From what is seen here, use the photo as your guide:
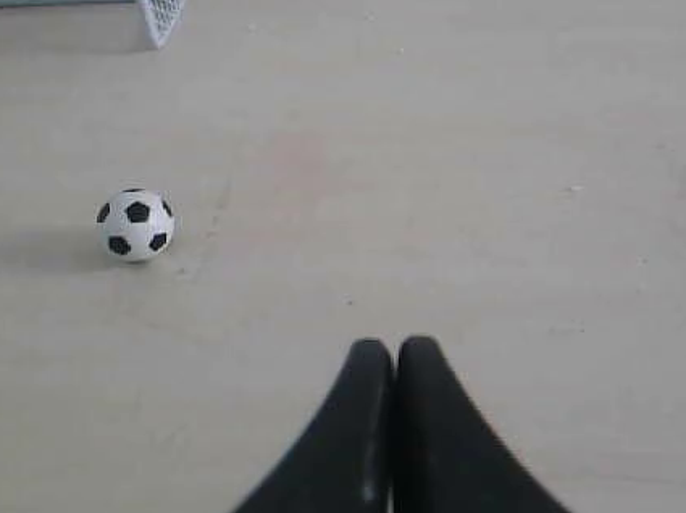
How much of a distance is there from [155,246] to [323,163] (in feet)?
0.356

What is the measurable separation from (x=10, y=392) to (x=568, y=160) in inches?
11.47

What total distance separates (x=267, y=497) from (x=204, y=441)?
0.825 ft

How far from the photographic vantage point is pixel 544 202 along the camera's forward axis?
1.314ft

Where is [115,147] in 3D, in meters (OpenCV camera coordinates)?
(-0.135, -0.066, 0.484)

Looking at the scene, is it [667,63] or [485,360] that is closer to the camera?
[485,360]

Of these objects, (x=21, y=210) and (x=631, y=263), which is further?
(x=21, y=210)

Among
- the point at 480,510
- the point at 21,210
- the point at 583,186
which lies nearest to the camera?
the point at 480,510

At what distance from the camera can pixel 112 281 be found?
0.395 meters

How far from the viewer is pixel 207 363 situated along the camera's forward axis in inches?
13.75

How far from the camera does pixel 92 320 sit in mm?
377

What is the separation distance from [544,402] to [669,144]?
0.628ft

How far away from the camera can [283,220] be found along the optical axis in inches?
16.31

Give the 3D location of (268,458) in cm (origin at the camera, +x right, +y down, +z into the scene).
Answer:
(-2.7, 7.5, 31.1)

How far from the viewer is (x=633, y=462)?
0.948 ft

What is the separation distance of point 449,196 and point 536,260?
0.213 ft

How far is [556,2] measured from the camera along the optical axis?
0.571m

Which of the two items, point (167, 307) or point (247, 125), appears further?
point (247, 125)

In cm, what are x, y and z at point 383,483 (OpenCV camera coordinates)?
(0.4, 2.3, 8.4)

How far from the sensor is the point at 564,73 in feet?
1.616

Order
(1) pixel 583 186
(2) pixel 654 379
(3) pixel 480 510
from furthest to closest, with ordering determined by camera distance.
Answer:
1. (1) pixel 583 186
2. (2) pixel 654 379
3. (3) pixel 480 510

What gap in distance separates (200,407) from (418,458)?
258 mm

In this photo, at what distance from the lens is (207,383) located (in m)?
0.341
